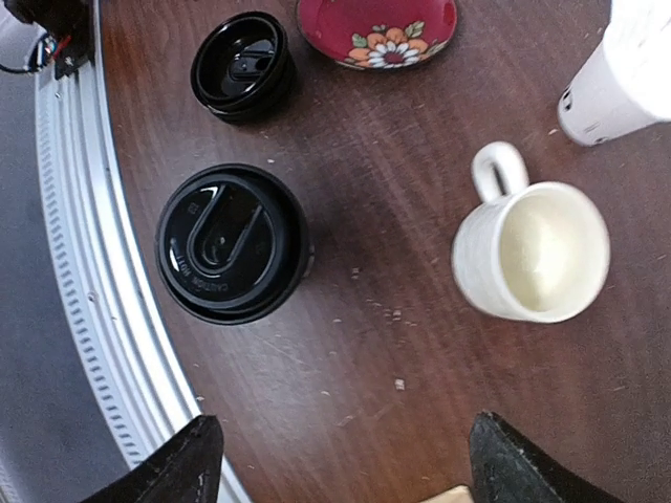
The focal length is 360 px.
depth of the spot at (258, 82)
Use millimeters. It's roughly 238 mm from the lens.
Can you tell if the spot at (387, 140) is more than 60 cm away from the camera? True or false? False
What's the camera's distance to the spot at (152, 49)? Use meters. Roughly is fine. Estimated at 0.33 m.
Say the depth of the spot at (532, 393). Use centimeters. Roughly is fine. I'd say 27 cm.
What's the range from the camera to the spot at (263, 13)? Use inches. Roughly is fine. Estimated at 9 in.
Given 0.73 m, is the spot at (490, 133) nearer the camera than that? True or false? True
